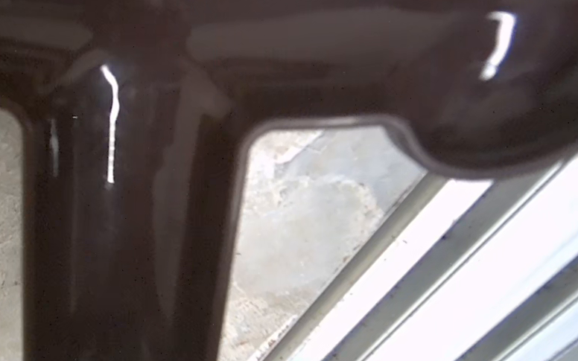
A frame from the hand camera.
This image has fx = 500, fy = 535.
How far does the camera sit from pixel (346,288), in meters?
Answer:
around 0.157 meters
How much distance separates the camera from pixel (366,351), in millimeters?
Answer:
around 167 millimeters
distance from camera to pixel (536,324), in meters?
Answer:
around 0.170 meters
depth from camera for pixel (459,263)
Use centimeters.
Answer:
around 15.6 centimeters
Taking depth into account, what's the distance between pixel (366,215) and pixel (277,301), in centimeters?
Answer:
around 3.5 centimeters
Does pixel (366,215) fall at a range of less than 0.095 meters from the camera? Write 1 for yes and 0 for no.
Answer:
0
